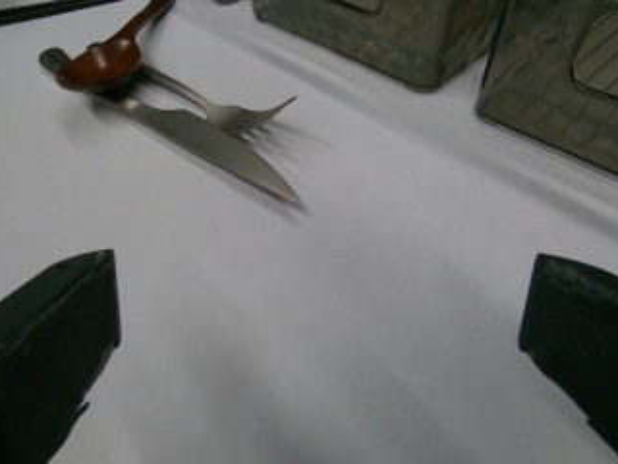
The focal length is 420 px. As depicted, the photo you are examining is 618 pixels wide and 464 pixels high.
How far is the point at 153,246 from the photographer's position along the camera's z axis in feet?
0.56

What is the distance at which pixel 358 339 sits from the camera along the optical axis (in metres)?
0.14

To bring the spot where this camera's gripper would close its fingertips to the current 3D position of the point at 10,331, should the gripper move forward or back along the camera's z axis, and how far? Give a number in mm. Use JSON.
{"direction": "back", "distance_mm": 60}

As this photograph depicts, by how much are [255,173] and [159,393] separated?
0.317 ft

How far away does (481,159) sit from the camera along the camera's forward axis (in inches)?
7.36

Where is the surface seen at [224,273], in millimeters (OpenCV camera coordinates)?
(-32, 16, 159)

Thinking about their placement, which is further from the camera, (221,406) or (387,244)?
(387,244)

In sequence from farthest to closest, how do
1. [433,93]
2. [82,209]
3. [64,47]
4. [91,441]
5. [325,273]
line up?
[64,47] → [433,93] → [82,209] → [325,273] → [91,441]

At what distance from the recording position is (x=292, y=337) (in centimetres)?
14.2

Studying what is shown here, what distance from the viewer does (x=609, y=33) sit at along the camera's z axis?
238mm

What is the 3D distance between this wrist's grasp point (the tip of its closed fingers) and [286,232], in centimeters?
5.8

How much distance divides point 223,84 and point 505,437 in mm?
212

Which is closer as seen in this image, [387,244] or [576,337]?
[576,337]

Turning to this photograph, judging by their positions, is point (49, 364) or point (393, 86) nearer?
point (49, 364)

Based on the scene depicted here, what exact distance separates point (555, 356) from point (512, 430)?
51 millimetres

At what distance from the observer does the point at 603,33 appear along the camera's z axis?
23.8 centimetres

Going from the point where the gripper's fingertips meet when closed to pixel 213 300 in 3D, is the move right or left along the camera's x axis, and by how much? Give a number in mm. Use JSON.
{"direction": "left", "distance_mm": 35}

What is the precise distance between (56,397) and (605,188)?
19.5cm

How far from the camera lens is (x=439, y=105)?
212 millimetres

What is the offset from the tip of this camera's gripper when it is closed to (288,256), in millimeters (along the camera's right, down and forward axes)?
(-8, 3, 49)

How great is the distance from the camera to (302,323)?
0.474 feet

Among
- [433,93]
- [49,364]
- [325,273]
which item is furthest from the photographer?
[433,93]

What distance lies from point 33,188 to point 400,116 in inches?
7.22

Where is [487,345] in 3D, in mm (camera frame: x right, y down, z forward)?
(56, 35, 136)

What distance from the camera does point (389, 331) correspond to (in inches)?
5.55

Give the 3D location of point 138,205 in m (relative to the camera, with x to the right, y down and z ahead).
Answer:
(-0.077, -0.012, 0.184)
